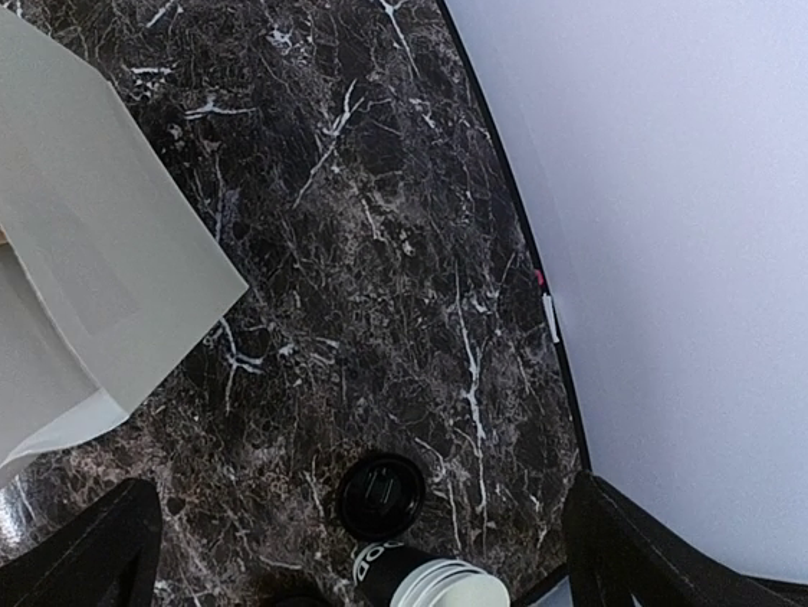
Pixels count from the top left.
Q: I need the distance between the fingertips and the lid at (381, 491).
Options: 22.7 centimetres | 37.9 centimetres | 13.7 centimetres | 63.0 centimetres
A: 37.9 centimetres
